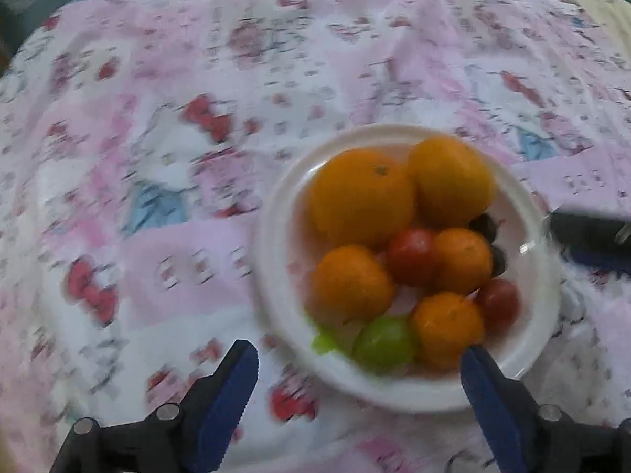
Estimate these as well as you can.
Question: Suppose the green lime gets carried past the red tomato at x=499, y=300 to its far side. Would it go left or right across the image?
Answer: right

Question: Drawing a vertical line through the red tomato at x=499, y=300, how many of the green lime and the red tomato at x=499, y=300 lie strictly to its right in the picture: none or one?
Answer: none

